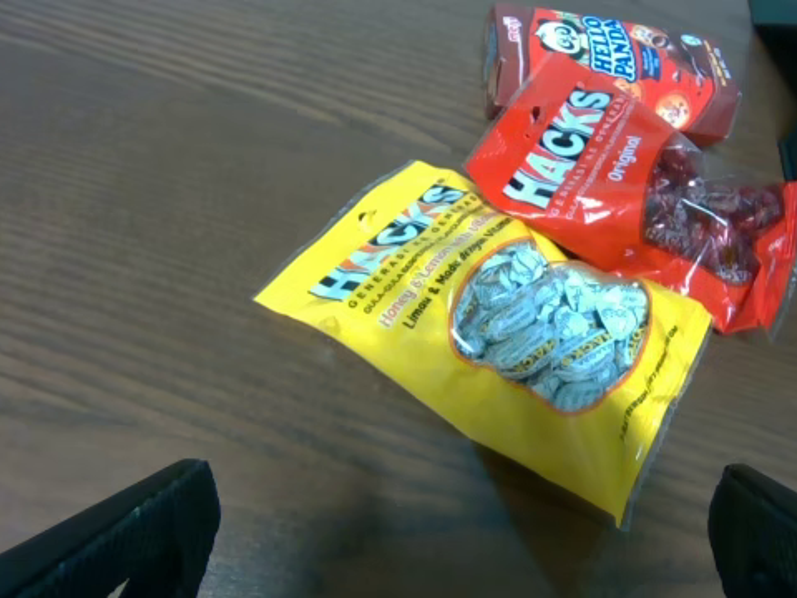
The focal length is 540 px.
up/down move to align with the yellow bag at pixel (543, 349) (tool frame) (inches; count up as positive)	-1
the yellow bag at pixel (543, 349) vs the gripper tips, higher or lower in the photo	higher
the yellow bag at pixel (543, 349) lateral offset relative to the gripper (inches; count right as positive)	1
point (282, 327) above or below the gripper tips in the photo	above
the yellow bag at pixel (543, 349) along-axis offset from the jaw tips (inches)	4
